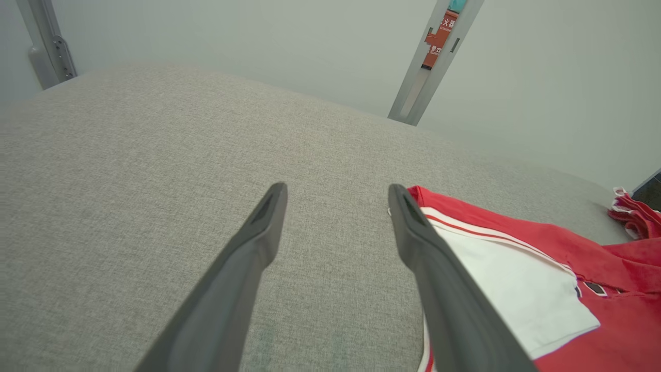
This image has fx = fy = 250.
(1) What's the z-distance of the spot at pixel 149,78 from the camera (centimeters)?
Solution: 35.9 cm
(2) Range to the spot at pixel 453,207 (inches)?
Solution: 10.4 in
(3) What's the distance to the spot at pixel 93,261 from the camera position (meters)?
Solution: 0.164 m
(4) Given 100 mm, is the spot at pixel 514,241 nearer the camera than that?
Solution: Nope
